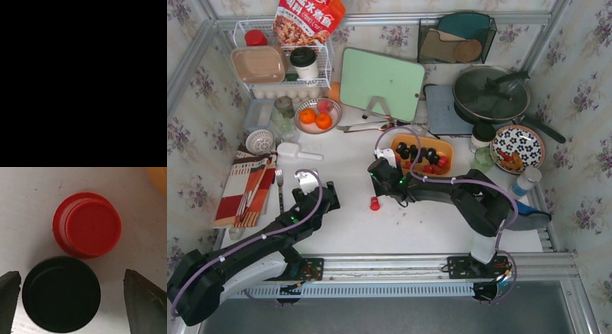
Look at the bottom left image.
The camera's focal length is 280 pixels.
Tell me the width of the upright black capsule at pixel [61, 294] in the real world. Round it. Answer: Probably around 3 centimetres.
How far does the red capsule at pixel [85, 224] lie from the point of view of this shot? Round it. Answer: Approximately 12 centimetres.
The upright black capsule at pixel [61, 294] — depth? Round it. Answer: I'd estimate 12 centimetres.
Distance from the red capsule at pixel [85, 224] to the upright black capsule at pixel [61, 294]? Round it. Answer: That's roughly 3 centimetres.
